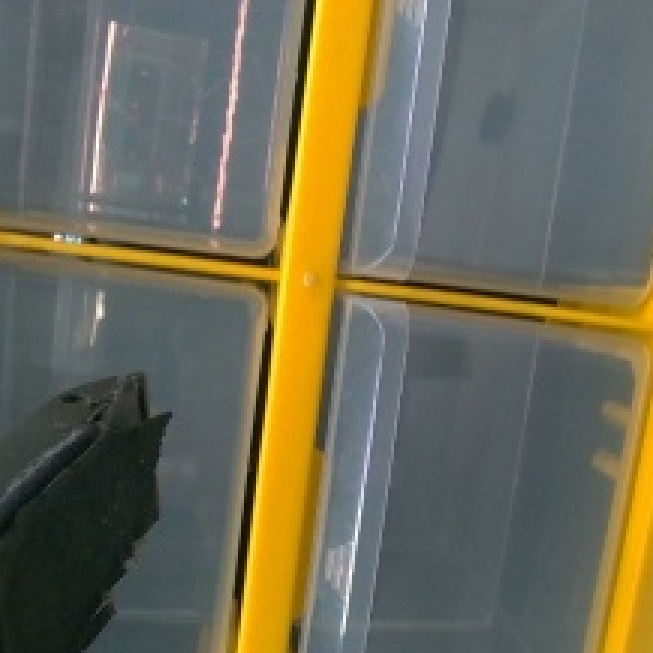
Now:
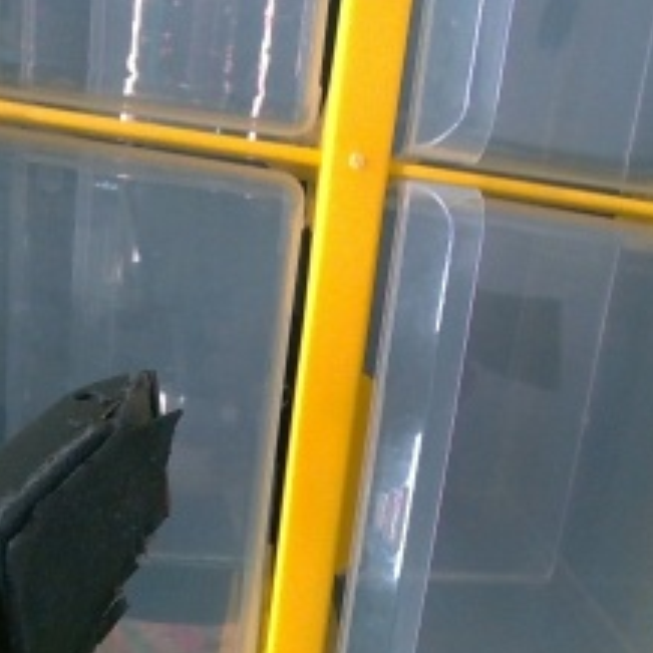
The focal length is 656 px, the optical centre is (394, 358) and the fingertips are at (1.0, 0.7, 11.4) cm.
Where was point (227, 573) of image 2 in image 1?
[195, 627]
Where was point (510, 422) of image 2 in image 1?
[451, 484]
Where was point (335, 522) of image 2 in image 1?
[292, 575]
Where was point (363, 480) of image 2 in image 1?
[315, 539]
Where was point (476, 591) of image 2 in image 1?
[424, 637]
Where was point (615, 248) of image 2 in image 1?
[527, 342]
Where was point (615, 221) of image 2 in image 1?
[526, 321]
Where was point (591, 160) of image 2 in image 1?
[506, 270]
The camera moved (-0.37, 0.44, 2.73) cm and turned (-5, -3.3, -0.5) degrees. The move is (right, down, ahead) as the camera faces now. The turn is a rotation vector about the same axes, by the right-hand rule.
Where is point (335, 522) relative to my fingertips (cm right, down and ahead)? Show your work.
In image 1: (292, 575)
Lens distortion: small, but the point shifts too little to triangulate reliably
Depth by eye: about 13.1 cm
Right of the camera = (x - centre x) * depth / focal length = (335 - 394) * 13.1 / 656 = -1.2 cm
Down from the camera = (y - centre y) * depth / focal length = (522 - 358) * 13.1 / 656 = 3.3 cm
Offset = (right, down, depth) - fingertips = (-1.2, 3.3, 13.1) - (1.0, 0.7, 11.4) = (-2.2, 2.6, 1.7) cm
Between the fingers? no
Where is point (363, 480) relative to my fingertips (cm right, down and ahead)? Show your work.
In image 1: (315, 539)
Lens distortion: small
With the camera's turn undone = (315, 539) rotated by (5, 3.3, 0.5) degrees = (353, 477)
Parallax in x = 353 - 363 = -10 px
Pixels from centre = 353 - 394 = -41 px
Depth = (focal length * move right - pixels from centre * move ahead) / parallax = (656 * (-0.37) - (-41) * 2.73) / (-10) = (-242.72 - (-111.93)) / (-10) = -130.79 / (-10) = 13.1 cm
Right of the camera = (x - centre x) * depth / focal length = (363 - 394) * 13.1 / 656 = -0.6 cm
Down from the camera = (y - centre y) * depth / focal length = (480 - 358) * 13.1 / 656 = 2.4 cm
Offset = (right, down, depth) - fingertips = (-0.6, 2.4, 13.1) - (1.0, 0.7, 11.4) = (-1.6, 1.7, 1.7) cm
Between the fingers? no
